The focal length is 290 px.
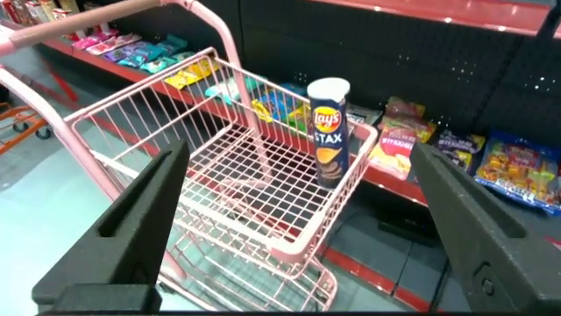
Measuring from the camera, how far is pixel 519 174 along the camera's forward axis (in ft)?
2.261

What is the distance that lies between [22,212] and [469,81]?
1827mm

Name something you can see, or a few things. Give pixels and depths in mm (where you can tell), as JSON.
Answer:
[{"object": "cart", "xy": [218, 176]}, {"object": "can", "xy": [330, 132], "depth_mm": 483}]

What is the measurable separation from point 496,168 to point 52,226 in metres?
1.644

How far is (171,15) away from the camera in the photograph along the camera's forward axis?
1219 millimetres

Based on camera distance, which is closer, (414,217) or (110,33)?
(414,217)

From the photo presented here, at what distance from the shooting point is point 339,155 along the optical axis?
20.16 inches

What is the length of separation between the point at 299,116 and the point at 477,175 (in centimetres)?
48.6

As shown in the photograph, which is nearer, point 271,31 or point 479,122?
point 479,122

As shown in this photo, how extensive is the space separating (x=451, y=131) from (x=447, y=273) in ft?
1.543

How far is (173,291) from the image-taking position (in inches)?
37.80

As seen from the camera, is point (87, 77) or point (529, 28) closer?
point (529, 28)

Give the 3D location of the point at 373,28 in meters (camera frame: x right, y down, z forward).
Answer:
(0.272, -0.387, 0.822)

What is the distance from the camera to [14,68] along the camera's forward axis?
6.683 ft

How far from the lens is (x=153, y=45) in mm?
1263

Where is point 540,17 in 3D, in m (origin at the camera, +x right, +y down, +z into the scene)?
(0.371, -0.207, 0.406)

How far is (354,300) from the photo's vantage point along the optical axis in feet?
3.200

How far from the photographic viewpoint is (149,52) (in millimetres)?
1215
